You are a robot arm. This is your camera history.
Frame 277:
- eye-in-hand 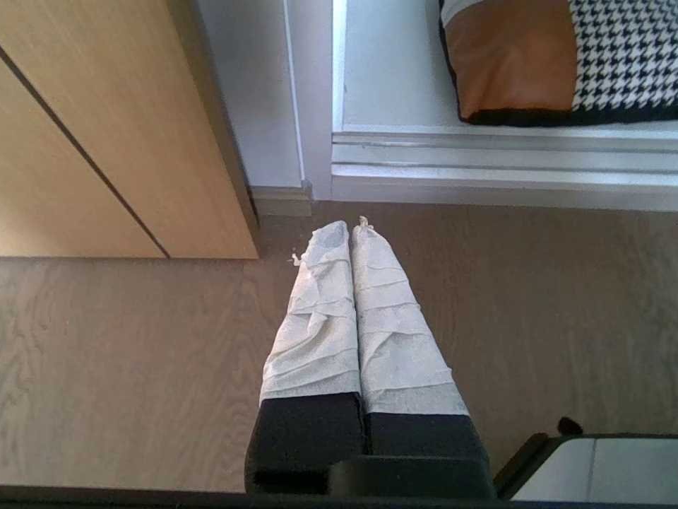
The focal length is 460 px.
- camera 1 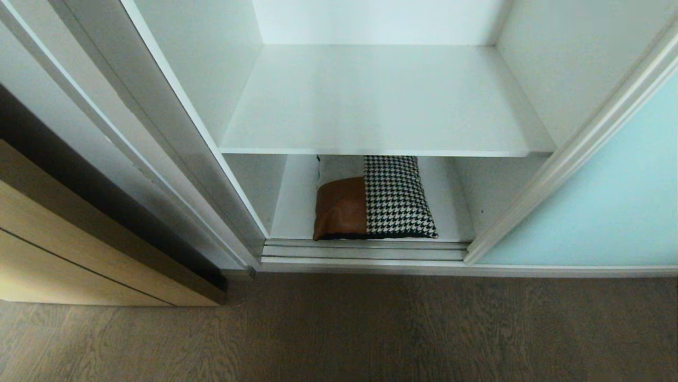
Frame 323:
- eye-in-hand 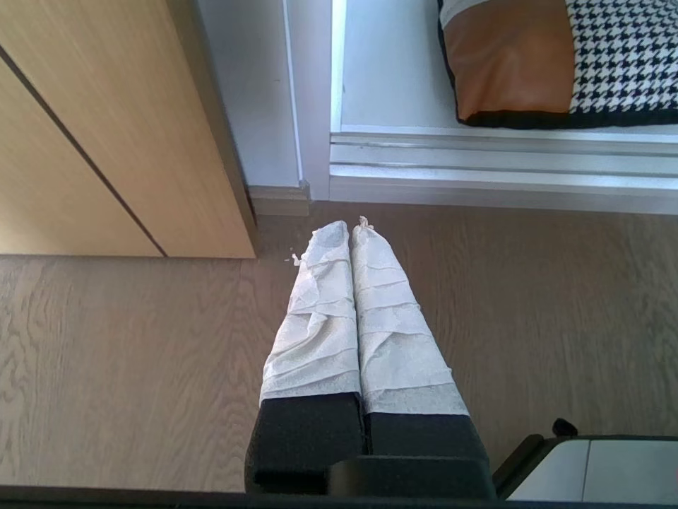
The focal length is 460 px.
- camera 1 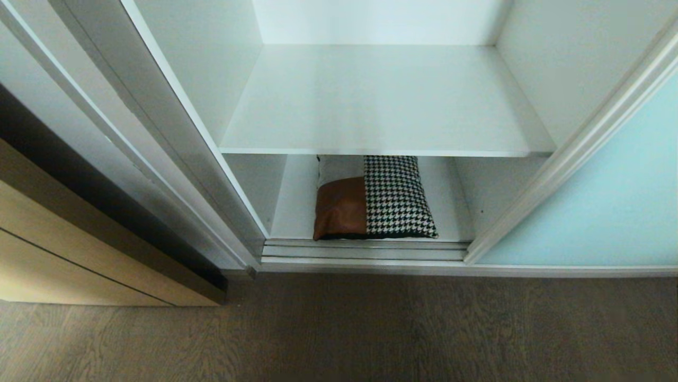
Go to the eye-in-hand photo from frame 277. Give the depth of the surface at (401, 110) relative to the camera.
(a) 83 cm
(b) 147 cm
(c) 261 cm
(a)
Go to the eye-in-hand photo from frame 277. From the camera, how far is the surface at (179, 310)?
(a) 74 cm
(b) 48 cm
(a)
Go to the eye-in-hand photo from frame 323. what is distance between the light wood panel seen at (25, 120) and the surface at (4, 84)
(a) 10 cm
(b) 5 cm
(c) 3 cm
(b)
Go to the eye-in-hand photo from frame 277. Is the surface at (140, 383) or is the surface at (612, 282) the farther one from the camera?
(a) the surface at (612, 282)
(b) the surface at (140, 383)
(a)
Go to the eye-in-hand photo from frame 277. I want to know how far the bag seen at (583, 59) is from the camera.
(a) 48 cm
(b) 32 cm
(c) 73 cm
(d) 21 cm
(c)
